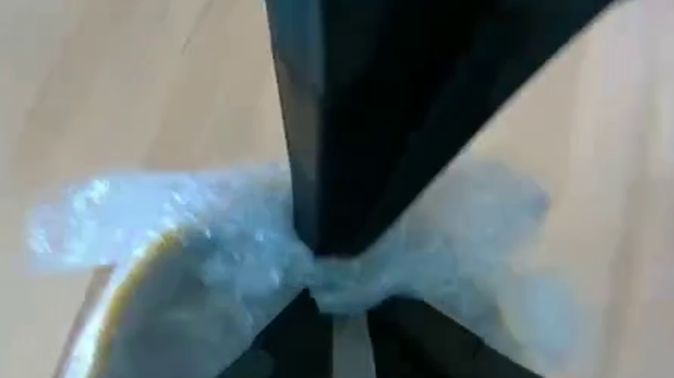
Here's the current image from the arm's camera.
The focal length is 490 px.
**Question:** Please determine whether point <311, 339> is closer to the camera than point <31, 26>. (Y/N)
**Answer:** Y

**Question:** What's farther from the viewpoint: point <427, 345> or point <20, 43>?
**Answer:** point <20, 43>

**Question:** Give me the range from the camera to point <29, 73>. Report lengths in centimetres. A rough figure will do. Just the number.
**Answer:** 20

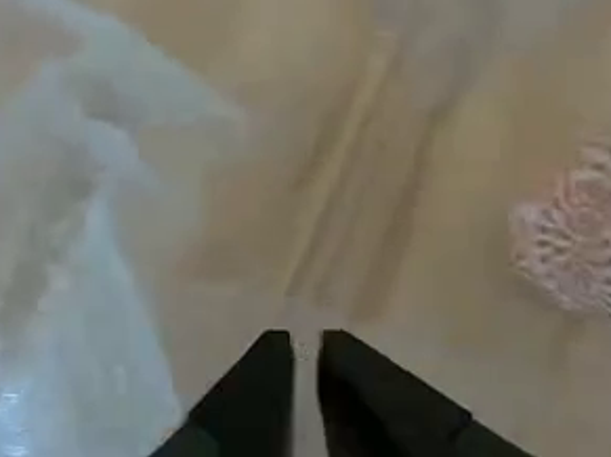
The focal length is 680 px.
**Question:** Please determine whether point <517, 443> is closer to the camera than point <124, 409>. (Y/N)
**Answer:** N

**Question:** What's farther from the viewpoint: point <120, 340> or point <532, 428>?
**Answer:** point <532, 428>

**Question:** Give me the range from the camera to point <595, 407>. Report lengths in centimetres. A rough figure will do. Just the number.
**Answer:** 32

